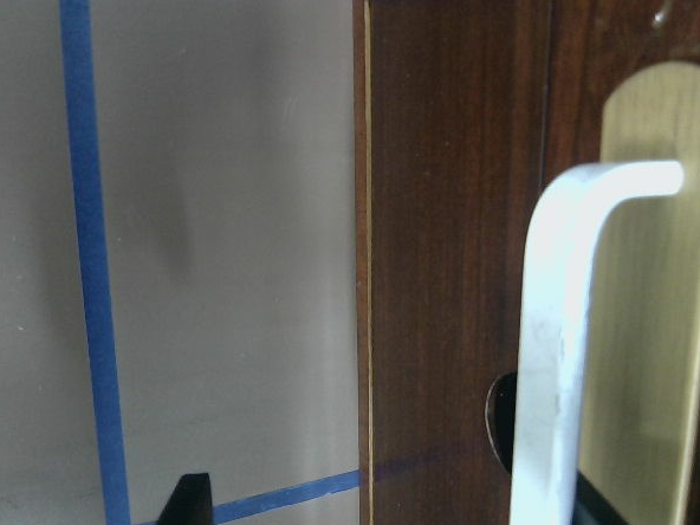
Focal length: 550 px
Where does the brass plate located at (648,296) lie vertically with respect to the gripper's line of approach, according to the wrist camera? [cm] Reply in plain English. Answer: In the wrist view, the vertical jog that puts the tool tip in line with the brass plate located at (648,296) is 5.8 cm up.
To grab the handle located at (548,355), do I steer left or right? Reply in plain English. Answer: With the gripper as reference, the handle located at (548,355) sits to the right.
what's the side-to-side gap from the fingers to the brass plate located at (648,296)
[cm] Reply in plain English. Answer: The arm's lateral step to align the jaws with the brass plate located at (648,296) is 6.1 cm right.
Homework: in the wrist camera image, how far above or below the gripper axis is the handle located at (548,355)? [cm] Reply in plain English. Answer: Relative to where the jaws point in the wrist view, the handle located at (548,355) is 4.7 cm up.
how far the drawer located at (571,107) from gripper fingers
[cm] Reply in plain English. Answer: The distance separating the drawer located at (571,107) from the fingertips is 12.0 cm.
